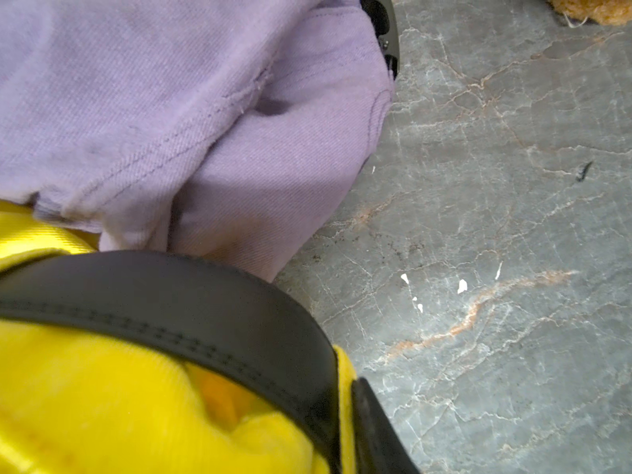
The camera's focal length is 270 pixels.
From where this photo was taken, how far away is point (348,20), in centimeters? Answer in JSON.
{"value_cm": 16.7}

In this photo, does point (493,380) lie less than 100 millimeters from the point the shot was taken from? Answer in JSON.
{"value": false}

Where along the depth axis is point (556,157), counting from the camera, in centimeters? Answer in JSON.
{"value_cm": 22.2}

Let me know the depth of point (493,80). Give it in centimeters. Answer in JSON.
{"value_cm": 22.6}

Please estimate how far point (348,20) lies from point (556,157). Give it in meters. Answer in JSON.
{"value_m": 0.204}

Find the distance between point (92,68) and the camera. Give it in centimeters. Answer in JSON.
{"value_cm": 11.1}

